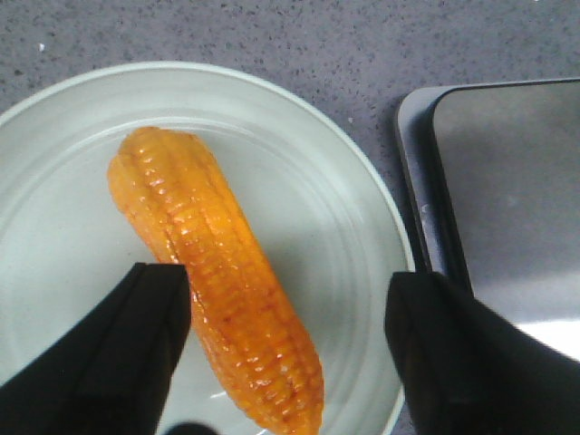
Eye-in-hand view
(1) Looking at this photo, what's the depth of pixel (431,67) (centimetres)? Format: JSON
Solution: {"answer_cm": 26}
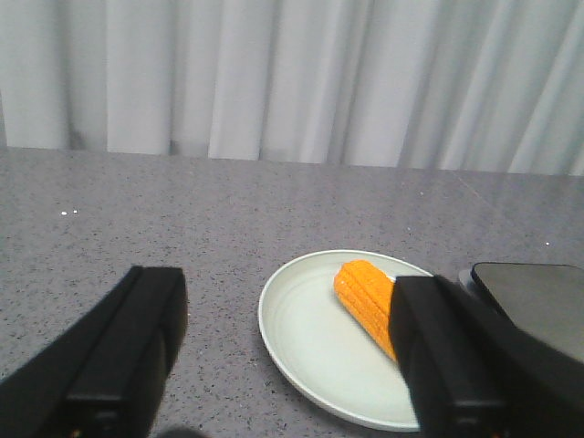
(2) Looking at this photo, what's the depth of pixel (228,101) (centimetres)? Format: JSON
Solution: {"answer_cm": 67}
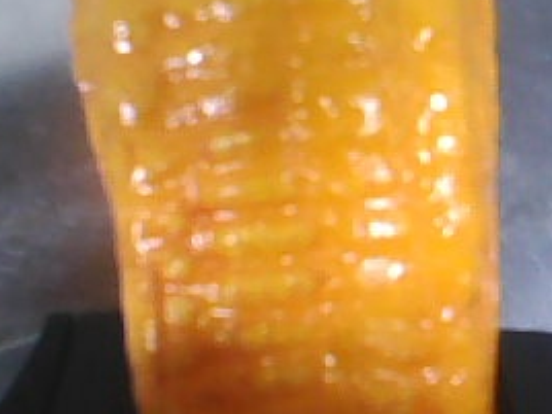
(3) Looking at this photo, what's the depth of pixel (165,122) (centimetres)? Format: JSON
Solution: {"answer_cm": 9}
